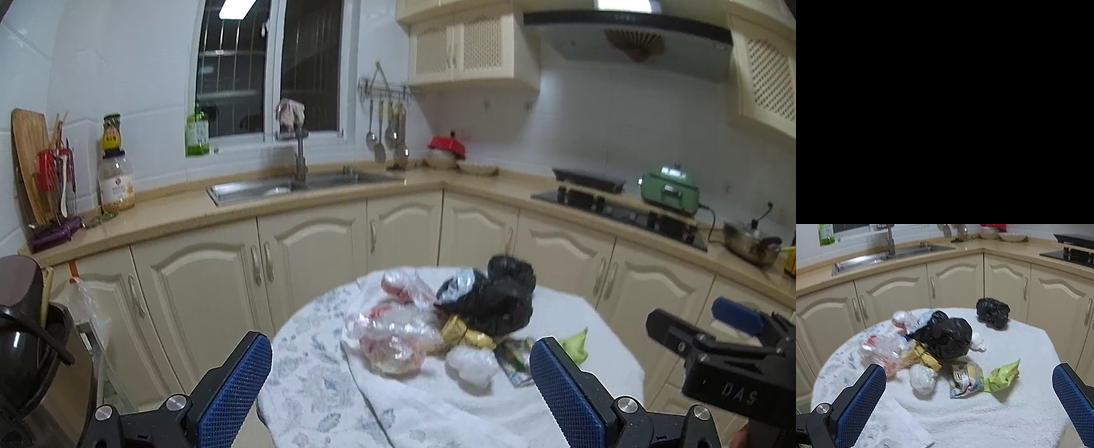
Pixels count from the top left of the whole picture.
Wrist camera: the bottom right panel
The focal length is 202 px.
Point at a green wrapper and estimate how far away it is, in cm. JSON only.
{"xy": [1003, 375], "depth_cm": 33.9}
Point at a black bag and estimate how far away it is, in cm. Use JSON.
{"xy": [949, 336], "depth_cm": 36.0}
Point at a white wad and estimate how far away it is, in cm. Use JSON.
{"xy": [923, 379], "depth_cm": 33.9}
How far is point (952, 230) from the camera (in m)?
1.787
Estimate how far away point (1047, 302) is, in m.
1.057
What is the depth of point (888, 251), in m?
1.436
